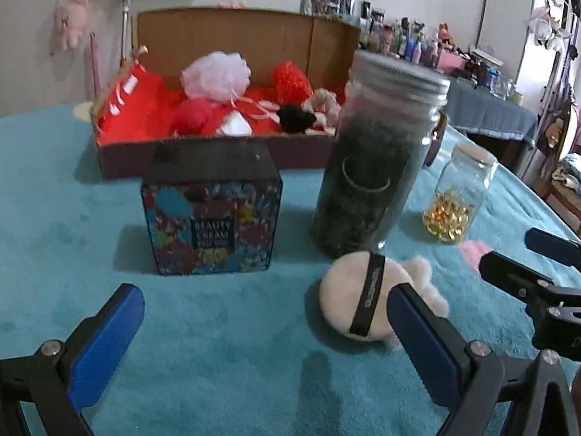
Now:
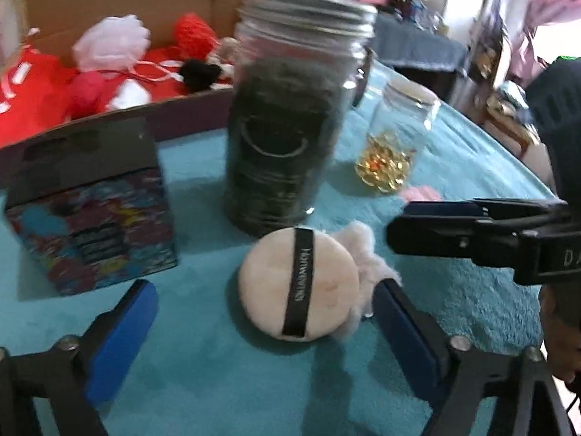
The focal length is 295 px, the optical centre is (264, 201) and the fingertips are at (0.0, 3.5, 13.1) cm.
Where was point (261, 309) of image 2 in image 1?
[335, 310]
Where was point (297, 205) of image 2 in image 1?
[374, 235]
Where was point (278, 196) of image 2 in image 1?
[361, 224]
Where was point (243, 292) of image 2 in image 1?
[322, 295]
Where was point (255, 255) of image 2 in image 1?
[336, 268]
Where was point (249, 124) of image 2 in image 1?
[346, 162]
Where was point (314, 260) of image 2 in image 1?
[382, 278]
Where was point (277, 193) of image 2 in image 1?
[360, 222]
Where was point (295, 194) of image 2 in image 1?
[374, 225]
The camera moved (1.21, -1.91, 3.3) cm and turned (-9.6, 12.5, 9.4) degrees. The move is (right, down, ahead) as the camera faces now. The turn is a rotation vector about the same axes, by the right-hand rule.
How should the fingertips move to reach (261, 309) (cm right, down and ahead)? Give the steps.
In image 1: (335, 310)
Lens distortion: small
With the camera's turn undone = (335, 310) rotated by (9.6, -12.5, -9.4) degrees = (279, 247)
Shift in y = 247 - 309 = -62 px
Pixels from centre = 247 - 201 = 46 px
Depth = (focal length · move down - pixels from centre · move ahead) / shift = (295 · (-1.91) - 46 · 3.3) / (-62) = (-563.45 - 151.8) / (-62) = -715.25 / (-62) = 11.5 cm
Right of the camera ≈ -0.1 cm
Down from the camera ≈ 4.4 cm
From the fingertips = (right, down, depth) - fingertips = (-0.1, 4.4, 11.5) - (0.0, 3.5, 13.1) = (-0.1, 0.9, -1.6) cm
Between the fingers? yes
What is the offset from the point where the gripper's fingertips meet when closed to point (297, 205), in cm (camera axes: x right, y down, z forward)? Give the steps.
In image 1: (374, 235)
Lens distortion: small
With the camera's turn undone = (374, 235) rotated by (9.6, -12.5, -9.4) degrees = (305, 173)
Shift in y = 173 - 205 = -32 px
Pixels from centre = 173 - 201 = -28 px
Depth = (focal length · move down - pixels from centre · move ahead) / shift = (295 · (-1.91) - (-28) · 3.3) / (-32) = (-563.45 - (-92.4)) / (-32) = -471.05 / (-32) = 14.7 cm
Right of the camera = (x - centre x) · depth / focal length = (297 - 264) · 14.7 / 295 = 1.6 cm
Down from the camera = (y - centre y) · depth / focal length = (205 - 201) · 14.7 / 295 = 0.2 cm
From the fingertips = (right, down, depth) - fingertips = (1.6, 0.2, 14.7) - (0.0, 3.5, 13.1) = (1.6, -3.3, 1.6) cm
Between the fingers? no
